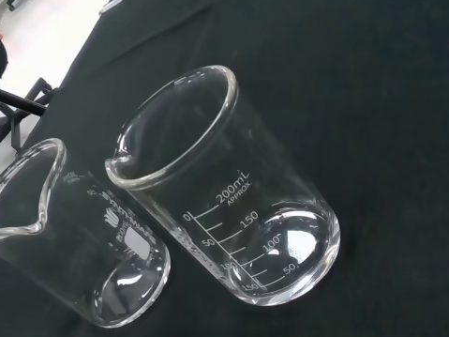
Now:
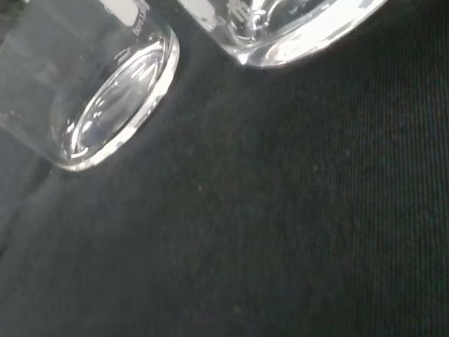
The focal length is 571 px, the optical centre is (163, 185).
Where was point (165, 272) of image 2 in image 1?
out of view
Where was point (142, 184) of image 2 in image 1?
out of view
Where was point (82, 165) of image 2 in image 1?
[109, 328]
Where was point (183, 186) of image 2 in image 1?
out of view
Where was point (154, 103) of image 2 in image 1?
[155, 299]
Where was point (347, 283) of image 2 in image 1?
out of view
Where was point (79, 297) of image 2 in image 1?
out of view
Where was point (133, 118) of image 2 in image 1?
[143, 307]
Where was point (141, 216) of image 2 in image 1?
out of view
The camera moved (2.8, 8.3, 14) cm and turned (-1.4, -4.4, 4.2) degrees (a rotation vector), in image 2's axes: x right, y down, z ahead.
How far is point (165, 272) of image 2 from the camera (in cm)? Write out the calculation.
In image 1: out of view, so can't triangulate
Estimated depth ≈ 12.7 cm
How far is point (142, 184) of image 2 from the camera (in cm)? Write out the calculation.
In image 1: out of view, so can't triangulate
Estimated depth ≈ 16.0 cm
